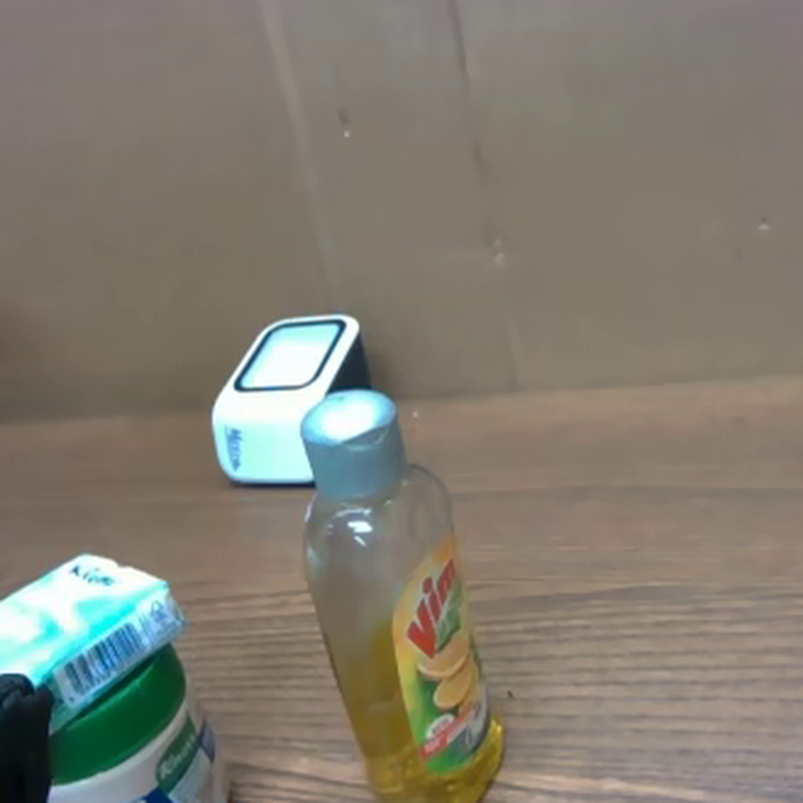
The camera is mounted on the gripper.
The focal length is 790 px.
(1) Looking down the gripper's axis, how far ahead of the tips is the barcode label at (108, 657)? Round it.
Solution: About 14cm
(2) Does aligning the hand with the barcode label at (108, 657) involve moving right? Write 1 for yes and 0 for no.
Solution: 0
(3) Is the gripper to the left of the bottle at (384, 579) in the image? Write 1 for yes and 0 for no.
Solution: 0
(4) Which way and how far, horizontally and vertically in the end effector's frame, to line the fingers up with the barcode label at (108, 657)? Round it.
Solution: Left 12cm / down 11cm
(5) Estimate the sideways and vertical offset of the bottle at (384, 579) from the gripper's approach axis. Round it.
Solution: Left 3cm / down 8cm
